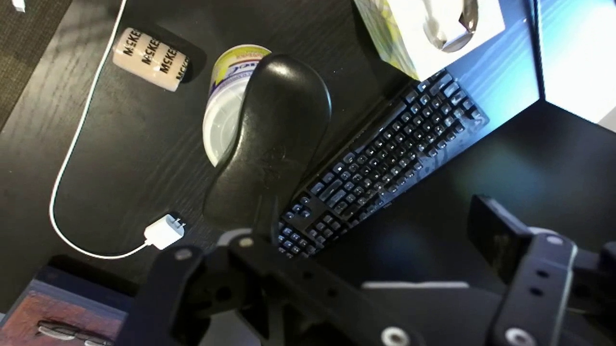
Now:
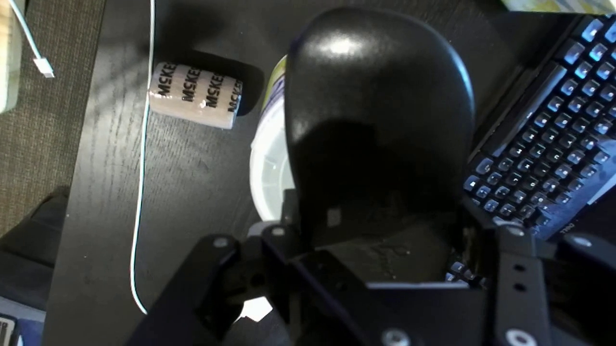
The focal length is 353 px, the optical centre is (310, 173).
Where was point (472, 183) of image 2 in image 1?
[339, 168]
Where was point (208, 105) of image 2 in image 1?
[161, 70]
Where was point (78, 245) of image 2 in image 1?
[6, 160]
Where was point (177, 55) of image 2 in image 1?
[141, 25]
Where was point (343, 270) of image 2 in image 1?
on the gripper
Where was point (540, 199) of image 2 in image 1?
[379, 186]
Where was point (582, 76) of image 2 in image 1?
[414, 112]
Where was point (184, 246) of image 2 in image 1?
[109, 178]
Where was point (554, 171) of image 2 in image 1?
[390, 170]
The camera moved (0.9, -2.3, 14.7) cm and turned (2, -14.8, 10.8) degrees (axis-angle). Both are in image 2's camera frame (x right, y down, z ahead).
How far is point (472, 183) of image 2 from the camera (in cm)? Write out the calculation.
Same point in image 1: (339, 168)
Lens distortion: small
With the camera's turn undone = (339, 168) rotated by (-2, 14.8, -10.8) degrees = (434, 166)
Parallax in x = 434 - 472 = -38 px
Pixels from centre = 434 - 310 = 124 px
Depth = (focal length * move right - pixels from centre * move ahead) / parallax = (353 * 0.9 - 124 * 14.7) / (-38) = (317.7 - 1822.8) / (-38) = -1505.1 / (-38) = 39.6 cm
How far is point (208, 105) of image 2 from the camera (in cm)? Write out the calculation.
Same point in image 1: (161, 70)
Lens distortion: small
With the camera's turn undone = (161, 70) rotated by (-2, 14.8, -10.8) degrees = (246, 109)
Parallax in x = 246 - 208 = 38 px
Pixels from centre = 246 - 310 = -64 px
Depth = (focal length * move right - pixels from centre * move ahead) / parallax = (353 * 0.9 - (-64) * 14.7) / 38 = (317.7 - (-940.8)) / 38 = 1258.5 / 38 = 33.1 cm
